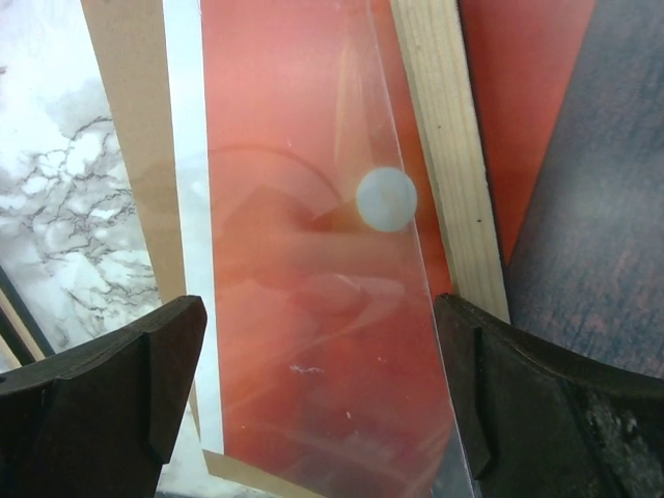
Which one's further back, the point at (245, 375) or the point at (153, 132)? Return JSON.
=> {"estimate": "point at (245, 375)"}
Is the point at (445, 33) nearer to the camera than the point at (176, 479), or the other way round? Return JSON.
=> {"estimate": "point at (445, 33)"}
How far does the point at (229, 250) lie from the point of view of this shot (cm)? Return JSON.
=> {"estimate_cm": 19.6}
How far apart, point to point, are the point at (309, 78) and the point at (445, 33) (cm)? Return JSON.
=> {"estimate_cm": 5.2}
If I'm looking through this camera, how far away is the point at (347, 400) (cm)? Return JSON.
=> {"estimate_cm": 21.3}
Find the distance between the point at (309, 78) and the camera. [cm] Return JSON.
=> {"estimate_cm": 15.1}
